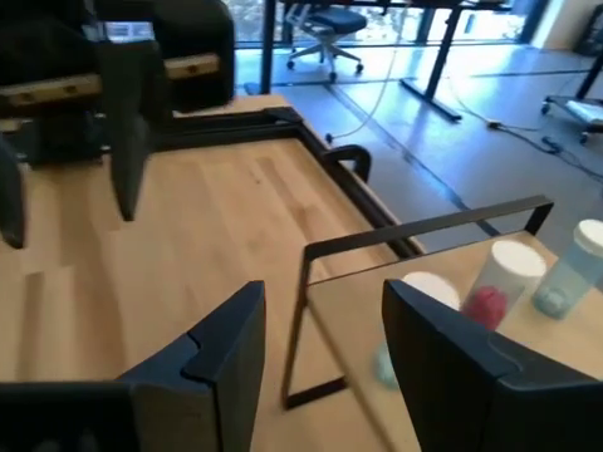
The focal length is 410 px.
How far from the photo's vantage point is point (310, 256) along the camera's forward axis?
0.768 ft

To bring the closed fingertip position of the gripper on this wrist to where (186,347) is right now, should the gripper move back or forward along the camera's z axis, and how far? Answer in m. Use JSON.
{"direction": "back", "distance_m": 0.041}

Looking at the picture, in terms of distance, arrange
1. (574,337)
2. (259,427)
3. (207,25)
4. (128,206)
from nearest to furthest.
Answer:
(128,206)
(207,25)
(574,337)
(259,427)

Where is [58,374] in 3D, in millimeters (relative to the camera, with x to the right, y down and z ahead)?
(-207, 126, 338)

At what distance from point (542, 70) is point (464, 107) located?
1667 mm

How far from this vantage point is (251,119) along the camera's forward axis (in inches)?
28.30

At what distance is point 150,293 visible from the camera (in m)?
0.42

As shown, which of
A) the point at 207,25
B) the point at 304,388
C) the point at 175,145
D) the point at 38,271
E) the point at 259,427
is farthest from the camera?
the point at 175,145

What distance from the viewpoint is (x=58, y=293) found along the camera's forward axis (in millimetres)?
402

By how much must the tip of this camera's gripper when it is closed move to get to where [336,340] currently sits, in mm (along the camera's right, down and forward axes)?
(11, 45, 118)

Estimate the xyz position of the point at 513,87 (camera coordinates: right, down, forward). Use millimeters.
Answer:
(1907, -1253, 3694)

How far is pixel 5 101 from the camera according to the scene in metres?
0.19

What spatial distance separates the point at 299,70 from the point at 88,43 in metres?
3.42

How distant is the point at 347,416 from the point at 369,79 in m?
3.47

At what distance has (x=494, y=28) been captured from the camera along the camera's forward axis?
4318 mm

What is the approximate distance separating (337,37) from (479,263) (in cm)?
354.7

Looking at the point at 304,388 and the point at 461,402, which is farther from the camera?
the point at 304,388

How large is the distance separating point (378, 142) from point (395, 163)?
256 millimetres

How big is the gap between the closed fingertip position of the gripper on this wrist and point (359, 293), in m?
0.15

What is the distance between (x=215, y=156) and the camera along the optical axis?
0.64 meters

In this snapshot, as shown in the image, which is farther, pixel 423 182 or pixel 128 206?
pixel 423 182

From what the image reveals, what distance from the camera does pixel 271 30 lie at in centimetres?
249.7

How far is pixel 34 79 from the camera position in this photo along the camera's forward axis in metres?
0.20

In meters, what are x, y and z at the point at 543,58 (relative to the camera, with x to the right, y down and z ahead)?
(2.666, -1.853, 4.518)

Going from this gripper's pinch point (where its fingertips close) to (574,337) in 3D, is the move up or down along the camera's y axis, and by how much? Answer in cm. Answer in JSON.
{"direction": "down", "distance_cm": 4.9}

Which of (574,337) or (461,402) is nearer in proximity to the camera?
(461,402)

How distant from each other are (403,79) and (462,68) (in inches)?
32.37
